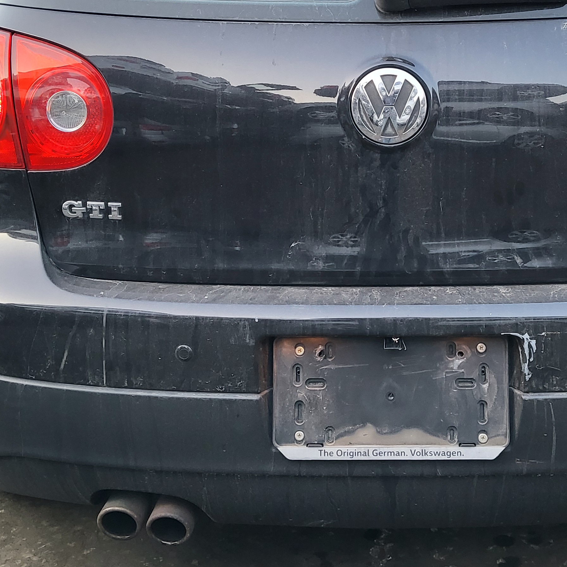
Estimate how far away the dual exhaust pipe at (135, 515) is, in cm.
150.9
